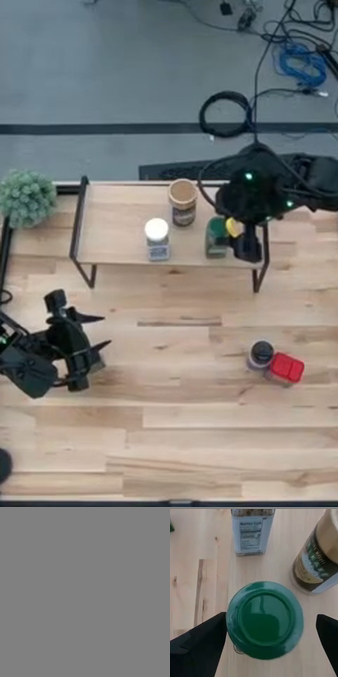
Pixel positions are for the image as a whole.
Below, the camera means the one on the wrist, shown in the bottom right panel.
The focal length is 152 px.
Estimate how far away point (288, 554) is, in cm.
22.0
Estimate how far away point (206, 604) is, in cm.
33.8
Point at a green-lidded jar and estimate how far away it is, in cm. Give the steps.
Pixel: (264, 619)
Edge pixels: (265, 581), (265, 659)
Apparent span = 659 - 581 = 78 px
True span ≈ 4.4 cm
Depth = focal length × true span / apparent span = 152 × 4.4 / 78 = 8.6 cm
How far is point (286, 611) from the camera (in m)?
0.087
